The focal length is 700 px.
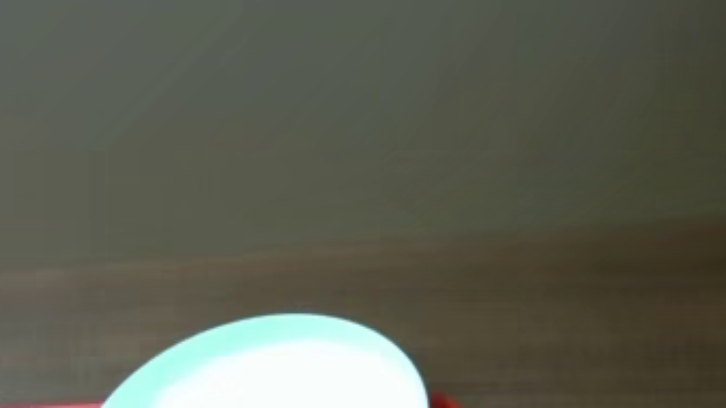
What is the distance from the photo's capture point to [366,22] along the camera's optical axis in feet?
1.833

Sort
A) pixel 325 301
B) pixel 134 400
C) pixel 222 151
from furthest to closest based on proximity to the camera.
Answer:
pixel 222 151 > pixel 325 301 > pixel 134 400

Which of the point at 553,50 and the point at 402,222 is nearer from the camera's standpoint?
the point at 553,50

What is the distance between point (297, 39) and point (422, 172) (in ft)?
0.491

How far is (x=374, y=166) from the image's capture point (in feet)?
1.977

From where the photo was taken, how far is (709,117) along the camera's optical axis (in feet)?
1.814

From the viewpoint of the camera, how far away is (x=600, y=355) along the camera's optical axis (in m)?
0.429

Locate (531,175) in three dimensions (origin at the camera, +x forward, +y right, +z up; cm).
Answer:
(58.9, 14.2, 2.4)

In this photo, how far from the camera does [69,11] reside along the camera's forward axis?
58.4 centimetres

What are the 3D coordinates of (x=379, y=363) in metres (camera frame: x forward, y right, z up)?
(0.397, 0.010, -0.093)

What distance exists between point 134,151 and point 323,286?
212 millimetres

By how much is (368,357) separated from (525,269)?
19.3 centimetres

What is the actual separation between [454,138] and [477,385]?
236 mm

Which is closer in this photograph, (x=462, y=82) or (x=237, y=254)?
(x=462, y=82)

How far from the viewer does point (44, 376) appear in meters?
0.491

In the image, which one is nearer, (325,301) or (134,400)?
(134,400)

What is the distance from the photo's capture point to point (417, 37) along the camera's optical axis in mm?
558

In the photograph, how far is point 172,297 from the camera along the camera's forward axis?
582 millimetres

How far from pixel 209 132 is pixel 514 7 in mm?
271

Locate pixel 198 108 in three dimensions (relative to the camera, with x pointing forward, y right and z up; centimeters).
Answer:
(60.2, -13.9, 8.0)

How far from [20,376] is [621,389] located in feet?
1.345

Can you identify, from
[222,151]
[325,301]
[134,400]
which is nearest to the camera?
[134,400]

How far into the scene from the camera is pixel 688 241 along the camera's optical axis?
21.92 inches
